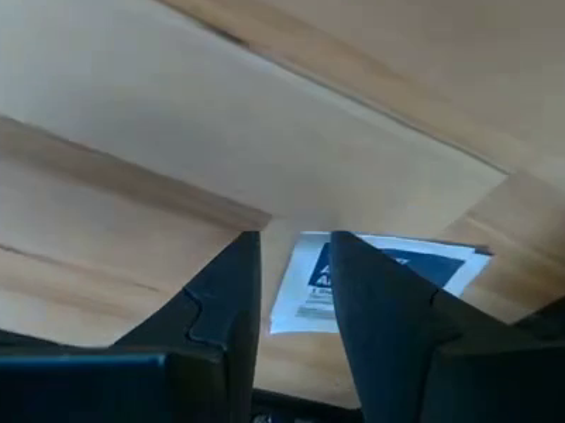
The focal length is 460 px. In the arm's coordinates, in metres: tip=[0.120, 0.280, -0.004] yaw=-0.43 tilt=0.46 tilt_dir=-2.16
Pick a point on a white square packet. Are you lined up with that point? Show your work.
White square packet: at (309, 288)
Spot straight below the gripper: (299, 221)
Gap right in the image ≈ 0.006 m
Gap up in the image ≈ -0.032 m
Image right, in the arm's axes = (cos(yaw), sin(yaw)) = (cos(-0.43), sin(-0.43)) = (0.909, -0.417)
Image up, in the arm's axes = (-sin(yaw), cos(yaw)) = (0.417, 0.909)
Move = gap right × image right + gap up × image up = 0.006 × (0.909, -0.417) + (-0.032) × (0.417, 0.909) = (-0.008, -0.032) m
New position = tip + move = (0.120, 0.280) + (-0.008, -0.032) = (0.112, 0.248) m
Distance to move = √((-0.008)² + (-0.032)²) = 0.033 m
Lined up (within 0.02 m)? 0.033 ≥ 0.02, so no
